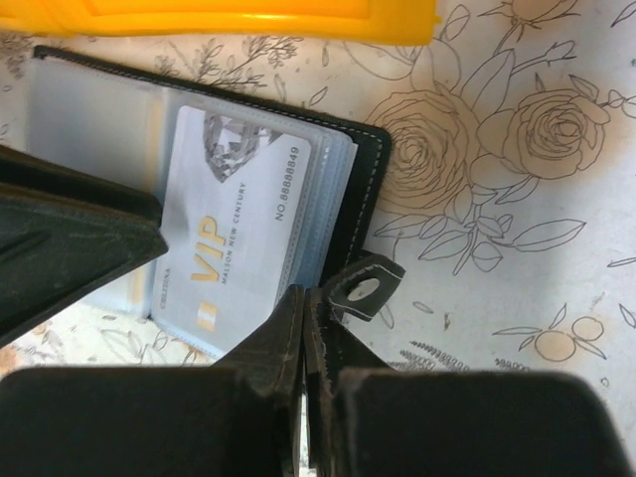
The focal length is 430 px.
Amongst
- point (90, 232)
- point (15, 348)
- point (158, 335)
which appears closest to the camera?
point (90, 232)

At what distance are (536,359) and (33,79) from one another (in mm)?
232

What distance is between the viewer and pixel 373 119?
145 millimetres

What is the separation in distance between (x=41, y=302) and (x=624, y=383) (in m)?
0.188

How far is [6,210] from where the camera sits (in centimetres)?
12.3

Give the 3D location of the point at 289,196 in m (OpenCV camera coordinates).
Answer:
(-0.009, -0.014, 0.143)

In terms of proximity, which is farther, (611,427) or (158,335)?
(158,335)

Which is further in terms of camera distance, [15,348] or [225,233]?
[15,348]

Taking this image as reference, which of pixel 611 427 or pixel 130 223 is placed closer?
pixel 611 427

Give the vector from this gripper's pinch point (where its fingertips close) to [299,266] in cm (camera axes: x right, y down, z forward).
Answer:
(-0.2, -1.0, 0.1)

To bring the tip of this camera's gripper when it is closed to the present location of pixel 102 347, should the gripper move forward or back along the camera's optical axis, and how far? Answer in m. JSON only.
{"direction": "forward", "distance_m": 0.060}

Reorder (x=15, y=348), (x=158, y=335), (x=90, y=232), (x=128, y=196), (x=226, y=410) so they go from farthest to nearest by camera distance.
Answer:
(x=15, y=348) > (x=158, y=335) > (x=128, y=196) > (x=90, y=232) > (x=226, y=410)

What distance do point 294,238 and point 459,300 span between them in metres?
0.060

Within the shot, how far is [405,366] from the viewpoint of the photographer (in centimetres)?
15.8

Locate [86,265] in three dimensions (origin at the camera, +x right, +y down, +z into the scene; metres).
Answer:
(-0.076, 0.009, 0.139)

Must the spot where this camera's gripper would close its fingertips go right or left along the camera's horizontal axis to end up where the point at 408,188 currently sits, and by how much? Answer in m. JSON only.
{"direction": "right", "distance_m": 0.035}

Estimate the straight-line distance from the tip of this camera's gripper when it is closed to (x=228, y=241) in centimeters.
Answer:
3.4

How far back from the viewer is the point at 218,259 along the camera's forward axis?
0.517 ft

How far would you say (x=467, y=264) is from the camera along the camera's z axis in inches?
5.68

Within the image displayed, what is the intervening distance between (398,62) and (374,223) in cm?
5.3

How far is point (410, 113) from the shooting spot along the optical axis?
14.1 centimetres

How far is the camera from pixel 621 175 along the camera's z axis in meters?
0.125

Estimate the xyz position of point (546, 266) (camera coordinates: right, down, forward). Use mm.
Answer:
(72, 9, 136)

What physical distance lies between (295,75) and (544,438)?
0.142 meters

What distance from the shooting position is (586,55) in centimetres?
12.3

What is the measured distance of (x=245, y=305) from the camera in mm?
157
